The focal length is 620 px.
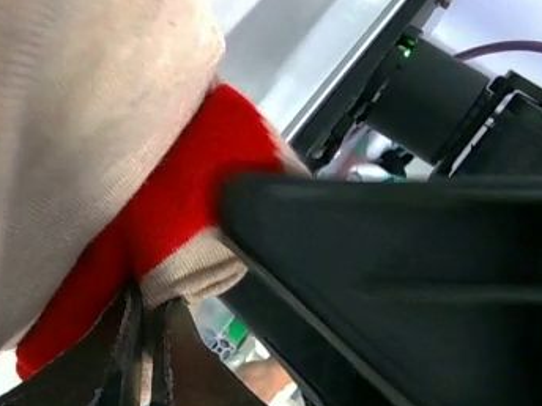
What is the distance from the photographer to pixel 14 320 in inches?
4.75

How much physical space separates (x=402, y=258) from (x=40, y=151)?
0.264 ft

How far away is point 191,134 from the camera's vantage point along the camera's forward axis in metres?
0.13

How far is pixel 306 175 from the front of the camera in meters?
0.14

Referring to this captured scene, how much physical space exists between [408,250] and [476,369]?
28 mm

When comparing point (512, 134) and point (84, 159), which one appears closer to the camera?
point (84, 159)

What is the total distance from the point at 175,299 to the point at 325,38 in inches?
6.71

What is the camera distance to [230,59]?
17.4 cm

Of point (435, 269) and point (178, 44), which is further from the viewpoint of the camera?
point (435, 269)

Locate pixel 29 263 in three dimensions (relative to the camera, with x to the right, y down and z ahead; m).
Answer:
(-0.046, 0.011, 0.111)

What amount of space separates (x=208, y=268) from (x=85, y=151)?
0.05 m

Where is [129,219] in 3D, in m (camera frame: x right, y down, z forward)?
(-0.031, 0.004, 0.132)

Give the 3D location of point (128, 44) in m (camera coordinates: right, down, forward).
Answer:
(-0.023, -0.026, 0.098)

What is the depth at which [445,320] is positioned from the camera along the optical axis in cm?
13.8

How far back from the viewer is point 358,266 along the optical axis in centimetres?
13.5

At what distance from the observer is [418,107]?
1.271 ft

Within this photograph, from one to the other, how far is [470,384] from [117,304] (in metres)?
0.08

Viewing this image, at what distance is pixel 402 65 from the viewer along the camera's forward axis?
38.7cm

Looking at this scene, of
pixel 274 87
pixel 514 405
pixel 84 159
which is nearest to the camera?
pixel 84 159

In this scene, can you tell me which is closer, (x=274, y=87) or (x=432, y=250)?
(x=432, y=250)

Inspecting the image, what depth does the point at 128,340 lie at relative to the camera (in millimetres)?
106

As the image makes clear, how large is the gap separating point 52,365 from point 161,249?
45mm

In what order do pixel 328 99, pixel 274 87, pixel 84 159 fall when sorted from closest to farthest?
pixel 84 159, pixel 274 87, pixel 328 99
